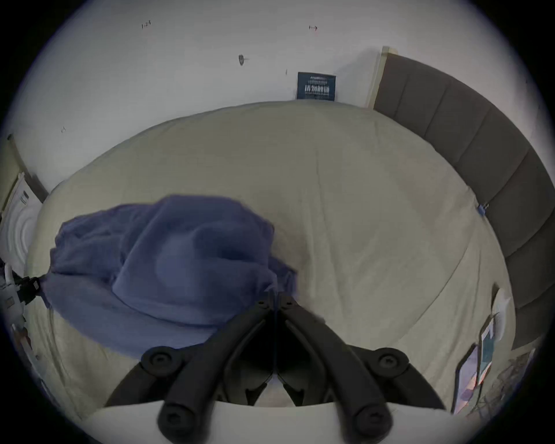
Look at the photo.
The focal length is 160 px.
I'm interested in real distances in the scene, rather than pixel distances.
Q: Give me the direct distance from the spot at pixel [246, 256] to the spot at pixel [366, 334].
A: 0.147m
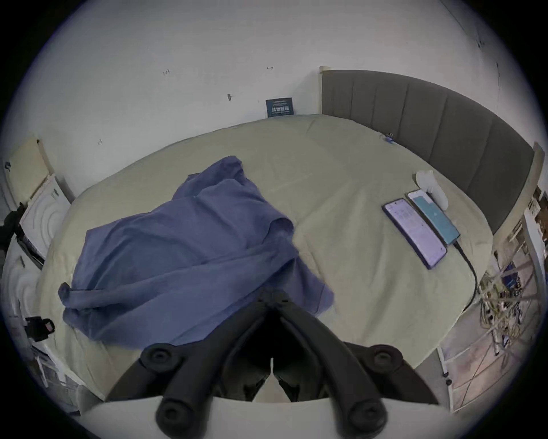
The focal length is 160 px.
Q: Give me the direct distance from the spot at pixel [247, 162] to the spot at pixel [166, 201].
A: 0.248m
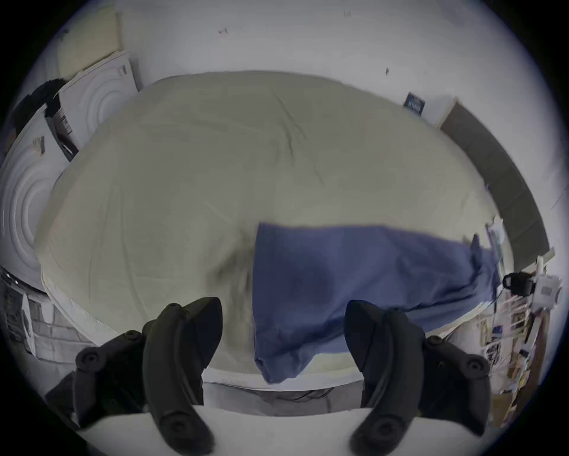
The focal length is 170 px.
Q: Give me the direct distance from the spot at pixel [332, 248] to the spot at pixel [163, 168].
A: 0.310m
